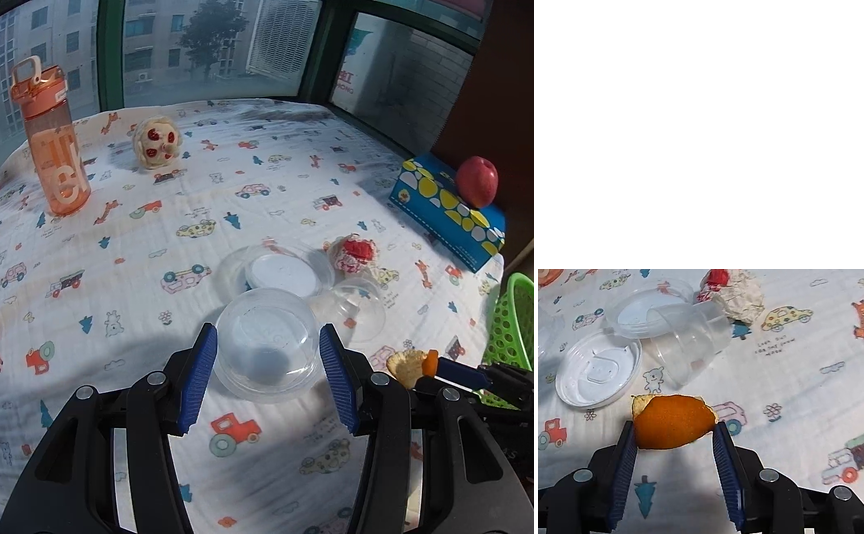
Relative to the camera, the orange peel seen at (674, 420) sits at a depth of 11.7 cm.
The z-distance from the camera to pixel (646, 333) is 22.8 cm.
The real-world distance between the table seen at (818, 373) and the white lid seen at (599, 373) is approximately 20.1 cm.
